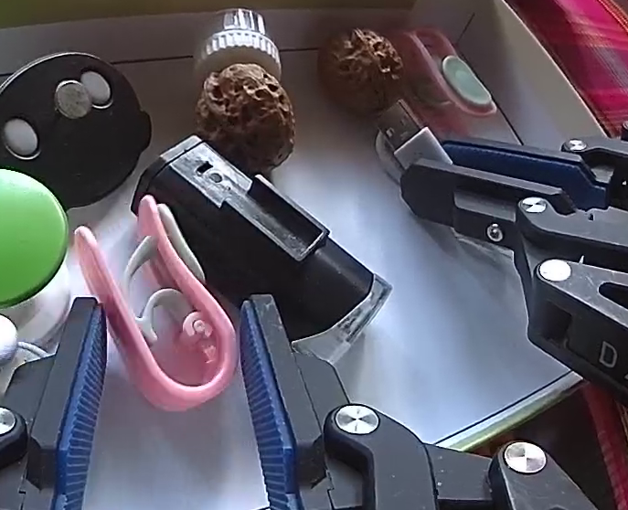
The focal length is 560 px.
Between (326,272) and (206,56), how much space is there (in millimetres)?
72

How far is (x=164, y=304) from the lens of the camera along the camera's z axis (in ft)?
0.399

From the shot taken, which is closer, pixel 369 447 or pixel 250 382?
pixel 369 447

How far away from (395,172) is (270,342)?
9.5cm

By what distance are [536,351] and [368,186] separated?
0.252 feet

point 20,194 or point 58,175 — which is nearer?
point 20,194

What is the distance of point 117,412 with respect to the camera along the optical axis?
0.122 m

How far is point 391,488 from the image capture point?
74mm

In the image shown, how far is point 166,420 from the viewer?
125 mm

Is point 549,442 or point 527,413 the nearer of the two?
point 527,413

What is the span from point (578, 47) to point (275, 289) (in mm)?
260

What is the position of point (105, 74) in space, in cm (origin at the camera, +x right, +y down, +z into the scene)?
(-5.6, -4.9, 14.1)

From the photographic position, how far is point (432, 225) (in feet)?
0.591

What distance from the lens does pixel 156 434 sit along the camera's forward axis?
0.123 metres

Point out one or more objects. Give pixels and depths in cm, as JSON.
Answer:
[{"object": "pink clip", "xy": [164, 308], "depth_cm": 12.1}]

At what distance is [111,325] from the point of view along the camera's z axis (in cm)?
11.7

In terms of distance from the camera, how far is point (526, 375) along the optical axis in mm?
165

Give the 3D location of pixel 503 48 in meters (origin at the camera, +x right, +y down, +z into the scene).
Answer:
(0.081, -0.079, 0.212)
